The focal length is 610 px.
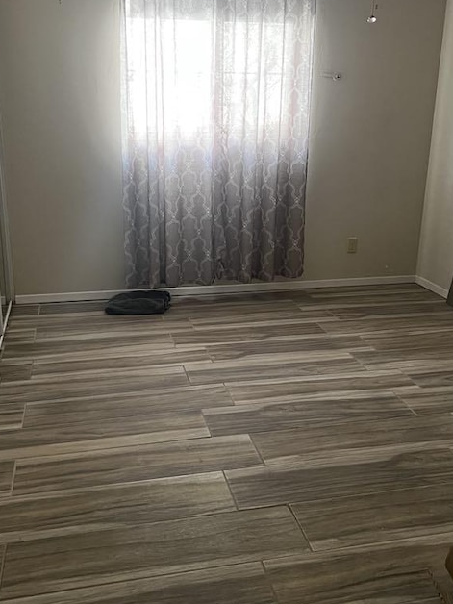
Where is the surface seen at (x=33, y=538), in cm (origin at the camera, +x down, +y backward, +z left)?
(78, -206, 64)

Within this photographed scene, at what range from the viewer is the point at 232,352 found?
359 centimetres

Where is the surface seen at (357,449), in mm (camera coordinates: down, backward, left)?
(621, -2625, -552)

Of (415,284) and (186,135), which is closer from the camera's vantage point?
(186,135)

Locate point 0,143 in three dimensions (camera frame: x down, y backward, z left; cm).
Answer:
(-104, -395, 149)

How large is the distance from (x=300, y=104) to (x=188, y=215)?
1101 millimetres

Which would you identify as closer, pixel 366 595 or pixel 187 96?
pixel 366 595

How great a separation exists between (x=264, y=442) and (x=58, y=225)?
2.36 metres

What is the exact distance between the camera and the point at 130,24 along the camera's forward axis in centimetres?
386

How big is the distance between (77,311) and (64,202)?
76 centimetres

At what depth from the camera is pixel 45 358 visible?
11.4 feet

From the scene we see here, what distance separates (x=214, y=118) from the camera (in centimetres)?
412

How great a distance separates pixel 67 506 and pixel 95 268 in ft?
7.93

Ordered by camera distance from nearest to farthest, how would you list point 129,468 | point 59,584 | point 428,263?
point 59,584, point 129,468, point 428,263

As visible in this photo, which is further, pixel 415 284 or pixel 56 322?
pixel 415 284

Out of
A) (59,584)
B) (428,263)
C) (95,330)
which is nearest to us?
(59,584)

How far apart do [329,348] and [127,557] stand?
6.55 ft

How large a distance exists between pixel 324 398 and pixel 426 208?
2.39m

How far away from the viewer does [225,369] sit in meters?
3.36

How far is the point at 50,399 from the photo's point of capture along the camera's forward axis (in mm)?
2991

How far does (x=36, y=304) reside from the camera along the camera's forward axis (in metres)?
4.33

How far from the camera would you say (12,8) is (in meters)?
3.79

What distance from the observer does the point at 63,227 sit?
4246mm
